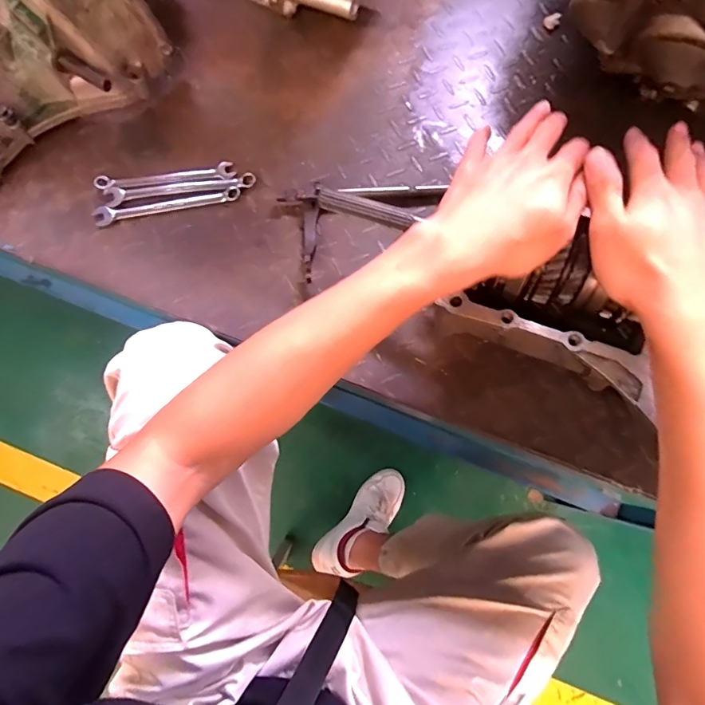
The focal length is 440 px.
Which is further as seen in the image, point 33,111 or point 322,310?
point 33,111

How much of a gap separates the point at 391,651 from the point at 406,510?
1.772 ft

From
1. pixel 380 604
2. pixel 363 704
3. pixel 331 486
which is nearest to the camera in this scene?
pixel 363 704

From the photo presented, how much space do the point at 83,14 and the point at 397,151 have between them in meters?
0.358

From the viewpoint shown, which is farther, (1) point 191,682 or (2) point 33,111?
(2) point 33,111

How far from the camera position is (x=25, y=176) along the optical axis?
516mm

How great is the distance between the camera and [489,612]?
586mm

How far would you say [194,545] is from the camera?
40.8cm

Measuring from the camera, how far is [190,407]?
30.8cm

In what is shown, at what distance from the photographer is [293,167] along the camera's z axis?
0.517 m

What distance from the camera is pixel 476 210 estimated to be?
30.8 cm

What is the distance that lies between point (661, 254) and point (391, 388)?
25.2 centimetres

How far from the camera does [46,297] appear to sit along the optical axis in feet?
4.262

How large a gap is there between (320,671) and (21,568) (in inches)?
13.50

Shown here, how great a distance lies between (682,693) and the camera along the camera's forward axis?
0.794 feet

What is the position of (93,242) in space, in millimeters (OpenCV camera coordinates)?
(-290, -124, 498)

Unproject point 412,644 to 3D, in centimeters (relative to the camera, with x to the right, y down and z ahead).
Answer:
(7.6, 37.1, 56.2)

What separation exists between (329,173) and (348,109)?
8.8cm

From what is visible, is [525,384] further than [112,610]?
Yes

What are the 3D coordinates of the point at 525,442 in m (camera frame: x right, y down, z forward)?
(0.172, 0.089, 0.439)

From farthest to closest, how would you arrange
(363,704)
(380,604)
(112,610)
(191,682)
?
(380,604)
(363,704)
(191,682)
(112,610)

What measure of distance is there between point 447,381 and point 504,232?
0.621ft

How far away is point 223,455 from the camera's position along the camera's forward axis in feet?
1.040
